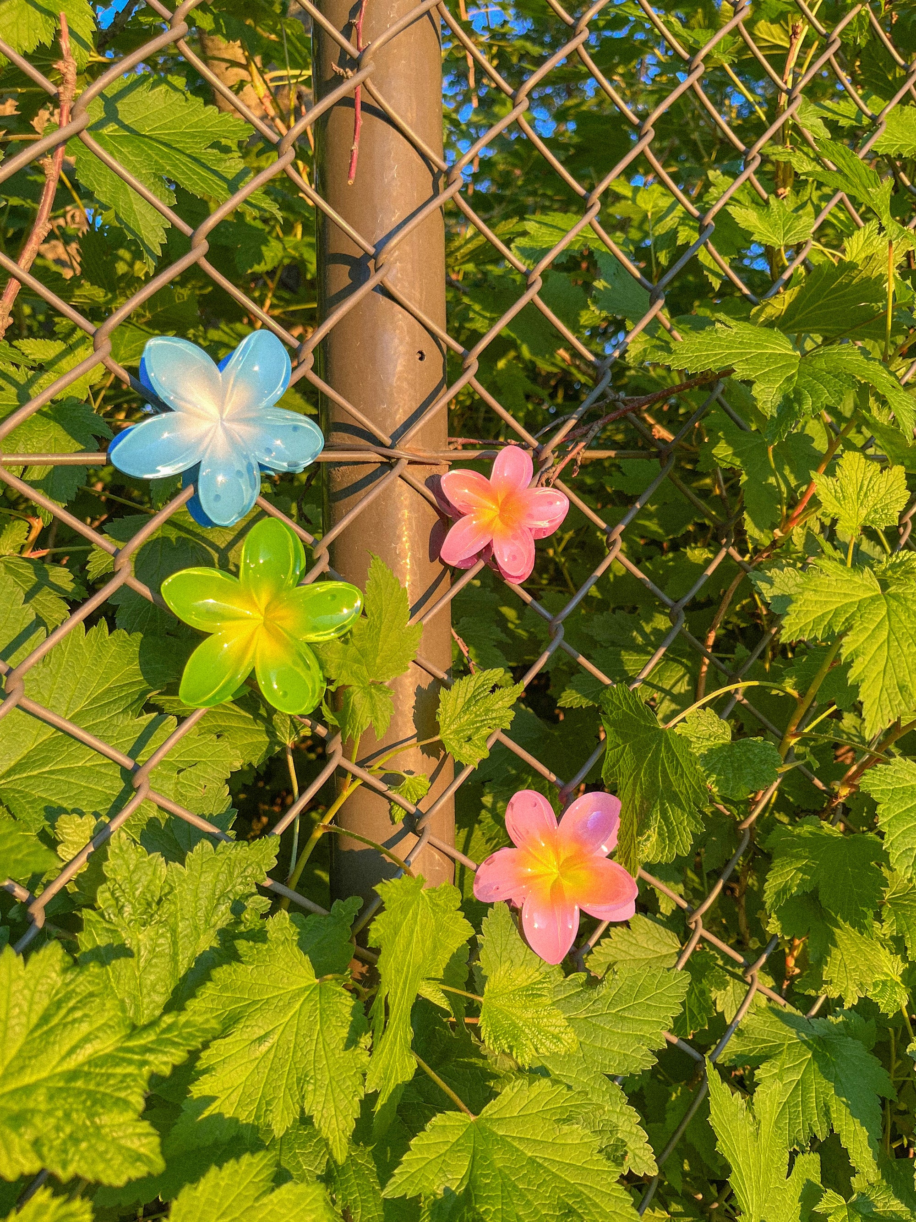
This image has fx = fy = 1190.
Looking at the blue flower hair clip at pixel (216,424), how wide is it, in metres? 0.075 metres
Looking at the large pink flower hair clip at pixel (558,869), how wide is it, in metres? 0.067 metres
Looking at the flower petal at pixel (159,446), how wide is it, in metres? 0.021 metres
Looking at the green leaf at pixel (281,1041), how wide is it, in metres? 0.066 metres
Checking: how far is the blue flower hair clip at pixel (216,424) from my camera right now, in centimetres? 43.9 centimetres
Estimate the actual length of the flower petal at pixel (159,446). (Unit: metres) 0.036 metres
